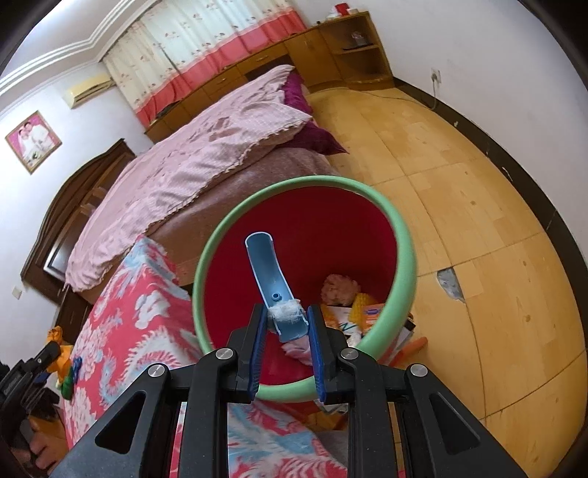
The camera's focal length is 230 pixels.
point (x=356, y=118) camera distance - 1.40 m.
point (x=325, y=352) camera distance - 0.08 m.
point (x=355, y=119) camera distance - 1.40 m.
